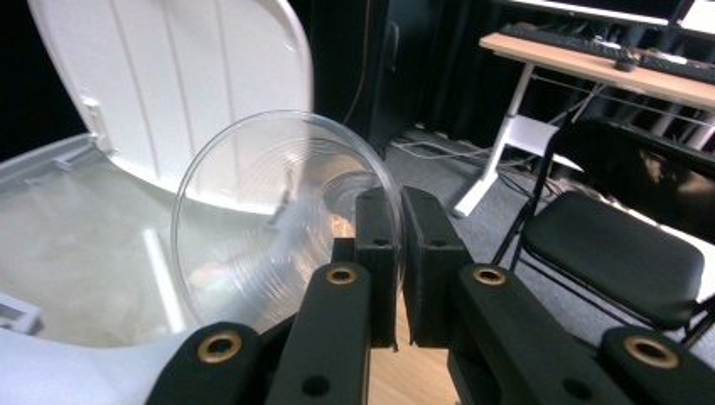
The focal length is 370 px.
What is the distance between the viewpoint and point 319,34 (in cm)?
149.0

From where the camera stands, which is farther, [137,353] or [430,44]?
[430,44]

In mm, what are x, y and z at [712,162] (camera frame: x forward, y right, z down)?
(569, 557, -63)

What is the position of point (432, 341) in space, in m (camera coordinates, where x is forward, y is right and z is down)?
(0.083, 0.017, 0.032)

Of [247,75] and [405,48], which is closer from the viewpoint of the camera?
[247,75]

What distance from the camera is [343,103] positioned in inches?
64.46

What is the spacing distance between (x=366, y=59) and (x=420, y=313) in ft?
5.127

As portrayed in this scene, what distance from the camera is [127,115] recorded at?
23.8cm

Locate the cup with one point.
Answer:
[277, 223]

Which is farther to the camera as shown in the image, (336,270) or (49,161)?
(49,161)

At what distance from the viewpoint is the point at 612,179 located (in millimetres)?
721

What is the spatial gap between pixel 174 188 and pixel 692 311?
3.333 feet

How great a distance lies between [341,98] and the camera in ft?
5.337

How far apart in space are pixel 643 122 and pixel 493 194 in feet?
2.302

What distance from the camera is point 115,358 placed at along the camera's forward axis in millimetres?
134

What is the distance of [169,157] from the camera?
248 millimetres

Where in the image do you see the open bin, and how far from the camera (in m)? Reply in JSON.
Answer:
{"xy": [76, 253], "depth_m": 0.273}

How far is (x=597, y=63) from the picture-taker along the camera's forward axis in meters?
1.179

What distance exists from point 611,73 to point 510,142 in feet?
2.225
